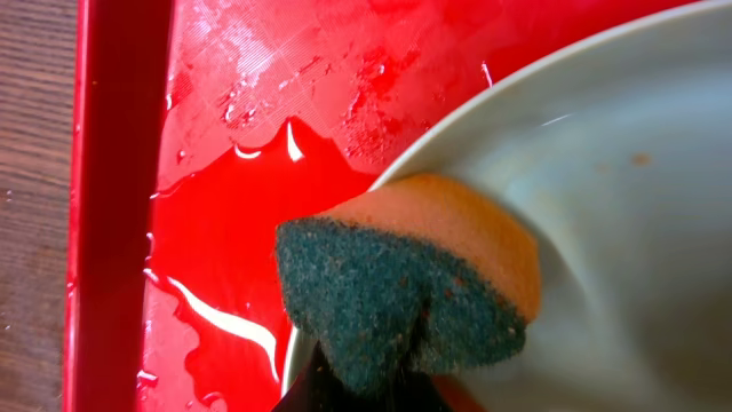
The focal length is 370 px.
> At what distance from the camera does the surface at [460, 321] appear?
70 mm.
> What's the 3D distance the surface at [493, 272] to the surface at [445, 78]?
48 mm.
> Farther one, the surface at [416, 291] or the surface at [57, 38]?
The surface at [57, 38].
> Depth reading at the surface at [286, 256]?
74 mm.
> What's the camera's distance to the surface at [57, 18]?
111 mm.
